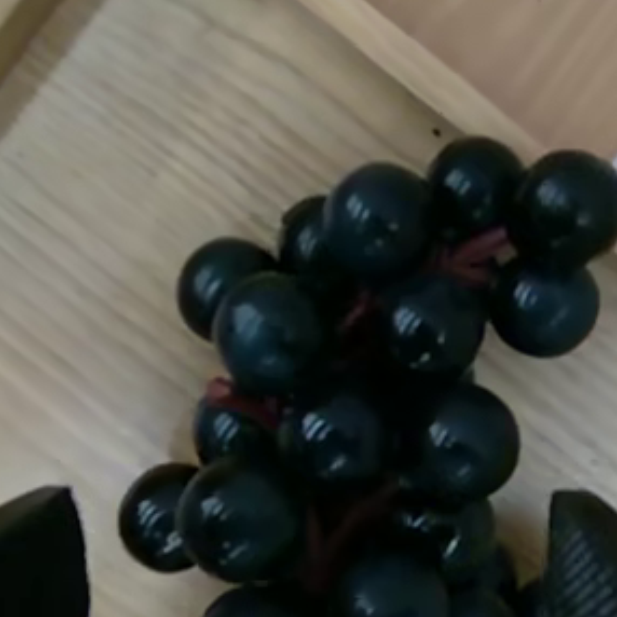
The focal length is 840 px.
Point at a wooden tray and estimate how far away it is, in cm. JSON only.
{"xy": [154, 76], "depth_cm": 17.7}
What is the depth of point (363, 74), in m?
0.179
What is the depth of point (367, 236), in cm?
14.2
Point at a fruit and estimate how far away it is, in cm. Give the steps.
Location: (221, 264)
Opposite edges: (182, 315), (250, 242)
Span in pixels = √((250 − 182)² + (315 − 242)²) = 100 px
Physical span ≈ 1.9 cm
Distance = focal length × physical span ÷ span in pixels = 840 × 1.9 ÷ 100 = 16.0 cm
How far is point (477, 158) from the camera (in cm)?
15.1
